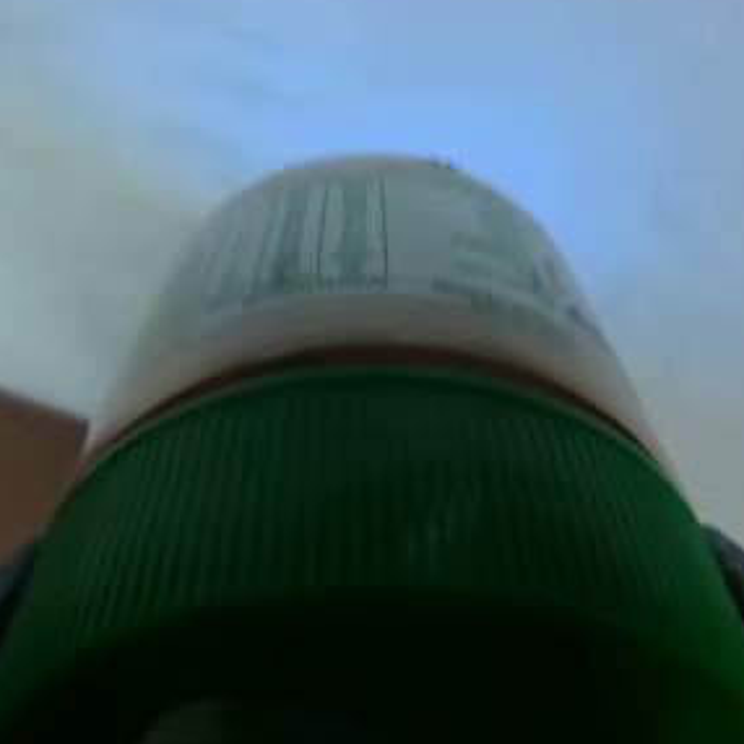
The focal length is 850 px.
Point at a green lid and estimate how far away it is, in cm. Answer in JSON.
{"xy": [375, 539], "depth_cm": 5.7}
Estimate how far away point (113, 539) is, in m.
0.064
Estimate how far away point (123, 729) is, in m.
0.057
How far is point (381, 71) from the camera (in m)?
0.243
